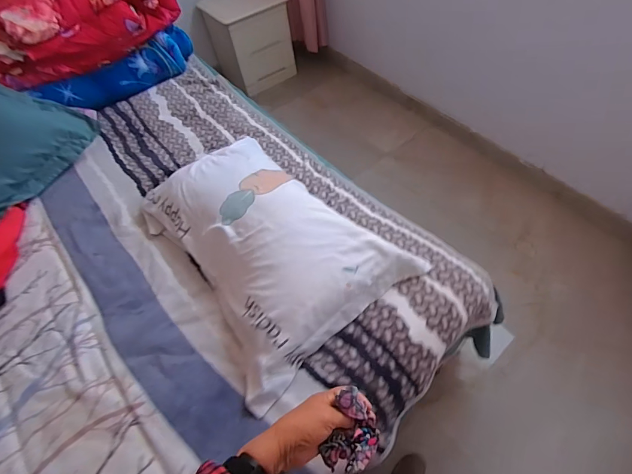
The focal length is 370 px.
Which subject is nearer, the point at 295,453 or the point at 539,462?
the point at 295,453

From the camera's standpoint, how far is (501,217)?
1630 millimetres

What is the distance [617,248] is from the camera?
4.542ft

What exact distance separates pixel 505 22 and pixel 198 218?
5.740ft

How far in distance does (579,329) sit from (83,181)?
180.5 cm

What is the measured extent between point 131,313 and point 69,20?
1.058 metres

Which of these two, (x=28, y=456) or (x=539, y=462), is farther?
(x=539, y=462)

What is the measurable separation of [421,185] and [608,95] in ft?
2.836

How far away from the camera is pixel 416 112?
86.52 inches

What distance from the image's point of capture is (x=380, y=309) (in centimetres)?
84.4

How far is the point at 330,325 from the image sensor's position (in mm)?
818

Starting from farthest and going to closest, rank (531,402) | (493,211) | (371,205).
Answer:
1. (493,211)
2. (531,402)
3. (371,205)

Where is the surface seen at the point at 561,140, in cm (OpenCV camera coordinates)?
(121.6, -47.7, 169.3)

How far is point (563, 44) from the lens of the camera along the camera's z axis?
1.546 metres

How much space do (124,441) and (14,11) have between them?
1.311 m

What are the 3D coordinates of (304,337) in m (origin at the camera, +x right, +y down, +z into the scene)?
(-0.021, 0.212, 0.780)

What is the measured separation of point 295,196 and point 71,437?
2.222 ft

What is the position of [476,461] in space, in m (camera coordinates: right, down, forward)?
(0.548, 0.764, 1.195)

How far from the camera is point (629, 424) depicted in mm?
1078

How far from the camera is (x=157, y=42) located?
4.813 ft

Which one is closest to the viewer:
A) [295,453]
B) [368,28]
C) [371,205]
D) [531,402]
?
[295,453]

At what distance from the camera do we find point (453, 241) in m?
1.603

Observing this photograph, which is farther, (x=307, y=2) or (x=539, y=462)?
(x=307, y=2)
